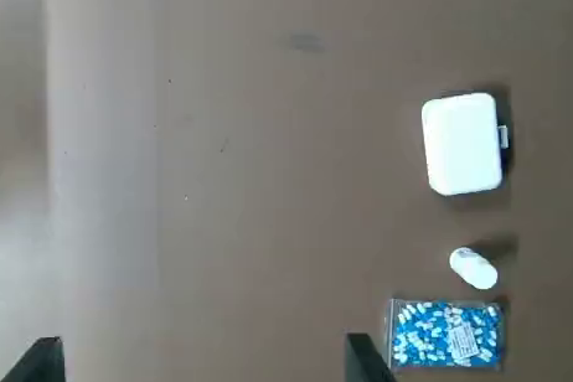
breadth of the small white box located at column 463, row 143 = 8 cm
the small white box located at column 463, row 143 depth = 52 cm
